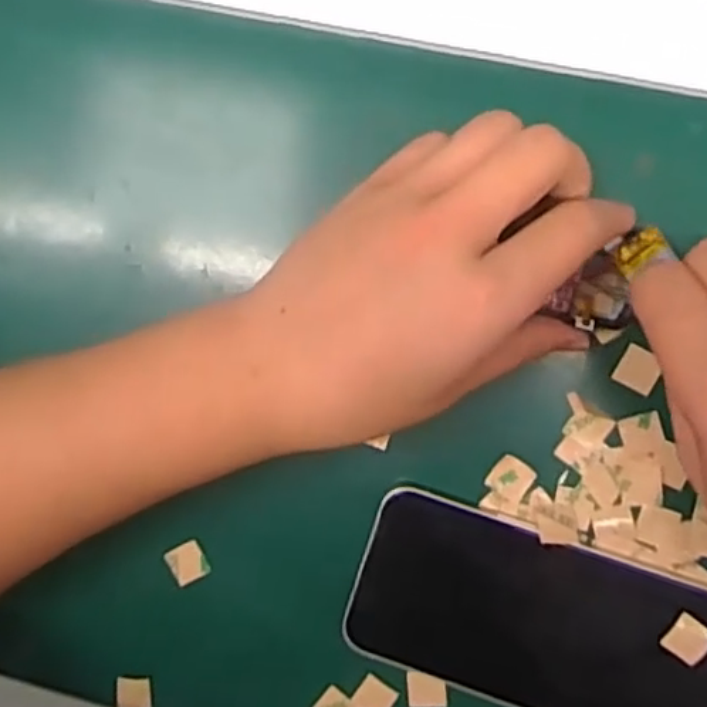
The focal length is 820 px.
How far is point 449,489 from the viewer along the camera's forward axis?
13.11 inches

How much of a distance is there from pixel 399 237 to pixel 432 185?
0.021m

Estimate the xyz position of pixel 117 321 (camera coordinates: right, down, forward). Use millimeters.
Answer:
(-98, -13, 337)

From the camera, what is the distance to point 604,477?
319 mm

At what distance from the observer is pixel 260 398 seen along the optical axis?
270mm

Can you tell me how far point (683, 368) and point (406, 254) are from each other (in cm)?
8.7

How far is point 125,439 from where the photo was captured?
267 millimetres

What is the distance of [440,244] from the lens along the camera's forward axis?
0.253 m

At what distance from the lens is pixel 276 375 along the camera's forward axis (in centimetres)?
26.8

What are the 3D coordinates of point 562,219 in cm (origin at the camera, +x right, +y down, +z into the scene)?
(6.6, -4.2, 26.1)

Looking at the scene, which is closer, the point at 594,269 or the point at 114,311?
the point at 594,269

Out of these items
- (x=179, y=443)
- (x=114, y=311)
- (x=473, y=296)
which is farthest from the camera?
(x=114, y=311)

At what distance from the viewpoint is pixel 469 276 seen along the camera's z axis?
249 mm

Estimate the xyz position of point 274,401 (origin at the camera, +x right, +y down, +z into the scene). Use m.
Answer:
(-0.026, 0.016, 0.270)

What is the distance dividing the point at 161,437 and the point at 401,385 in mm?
82

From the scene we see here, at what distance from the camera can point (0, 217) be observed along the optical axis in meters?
0.342

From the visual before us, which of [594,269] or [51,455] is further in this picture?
[594,269]

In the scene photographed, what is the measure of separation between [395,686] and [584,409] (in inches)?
5.42

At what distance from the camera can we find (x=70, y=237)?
0.335 m

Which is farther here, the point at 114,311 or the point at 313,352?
the point at 114,311

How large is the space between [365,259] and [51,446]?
0.395 feet

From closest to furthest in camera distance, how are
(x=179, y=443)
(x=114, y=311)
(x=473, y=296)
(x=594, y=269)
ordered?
1. (x=473, y=296)
2. (x=179, y=443)
3. (x=594, y=269)
4. (x=114, y=311)

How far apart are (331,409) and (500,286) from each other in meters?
0.068
